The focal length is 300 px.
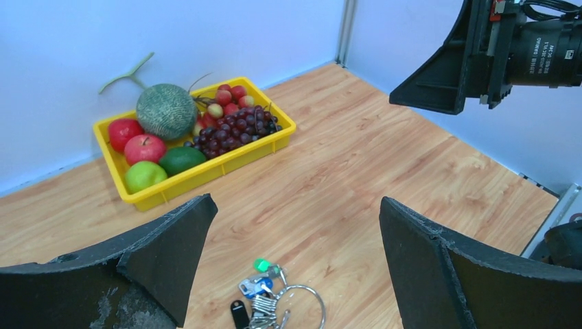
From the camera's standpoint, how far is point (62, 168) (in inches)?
24.75

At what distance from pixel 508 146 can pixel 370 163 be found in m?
0.371

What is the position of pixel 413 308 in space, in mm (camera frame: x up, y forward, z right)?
(-51, 106, 42)

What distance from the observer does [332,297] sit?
0.477 meters

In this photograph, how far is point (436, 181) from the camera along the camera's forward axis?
2.147ft

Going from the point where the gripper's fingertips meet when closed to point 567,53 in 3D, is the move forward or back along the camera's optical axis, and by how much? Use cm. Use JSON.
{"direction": "forward", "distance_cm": 9.2}

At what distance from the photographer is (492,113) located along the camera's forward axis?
73.4 cm

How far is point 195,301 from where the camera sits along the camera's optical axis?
1.510 ft

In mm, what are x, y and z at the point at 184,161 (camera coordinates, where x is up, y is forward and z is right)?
(11, 576, -217)

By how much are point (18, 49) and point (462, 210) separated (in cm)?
85.2

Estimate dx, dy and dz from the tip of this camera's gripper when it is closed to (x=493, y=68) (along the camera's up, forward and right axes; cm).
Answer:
(10.6, 11.4, 17.9)

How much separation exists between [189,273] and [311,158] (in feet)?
1.868

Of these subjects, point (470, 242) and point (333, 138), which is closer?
point (470, 242)

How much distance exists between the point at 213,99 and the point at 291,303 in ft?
1.611

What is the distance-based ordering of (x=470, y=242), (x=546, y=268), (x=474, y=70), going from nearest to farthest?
(x=546, y=268), (x=470, y=242), (x=474, y=70)

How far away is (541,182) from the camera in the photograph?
0.716m

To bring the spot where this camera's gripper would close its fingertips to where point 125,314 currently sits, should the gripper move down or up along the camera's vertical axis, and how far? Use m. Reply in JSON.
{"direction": "down", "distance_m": 0.021}

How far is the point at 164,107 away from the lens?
23.02 inches

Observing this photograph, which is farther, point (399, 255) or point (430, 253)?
point (399, 255)

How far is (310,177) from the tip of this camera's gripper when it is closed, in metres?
0.495

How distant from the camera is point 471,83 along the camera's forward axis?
26.6 centimetres

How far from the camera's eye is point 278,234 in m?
0.547

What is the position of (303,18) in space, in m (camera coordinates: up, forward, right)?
(0.413, 0.817, 0.018)

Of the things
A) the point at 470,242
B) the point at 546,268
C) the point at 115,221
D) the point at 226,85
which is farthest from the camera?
the point at 226,85

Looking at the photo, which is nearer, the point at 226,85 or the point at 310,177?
the point at 310,177

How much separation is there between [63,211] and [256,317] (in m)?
0.419

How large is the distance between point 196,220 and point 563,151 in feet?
2.733
